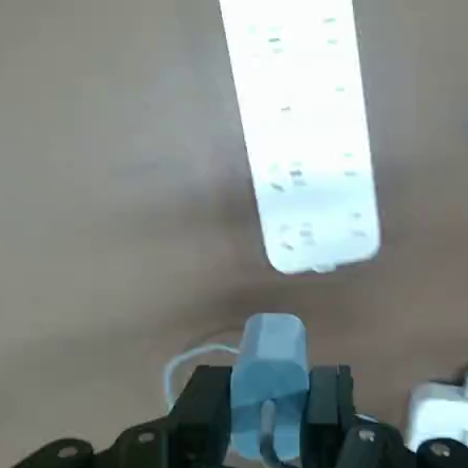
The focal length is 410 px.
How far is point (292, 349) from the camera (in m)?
0.139
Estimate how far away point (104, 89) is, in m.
0.271
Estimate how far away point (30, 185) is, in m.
0.282
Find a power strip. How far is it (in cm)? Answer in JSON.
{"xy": [292, 48], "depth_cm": 25.7}
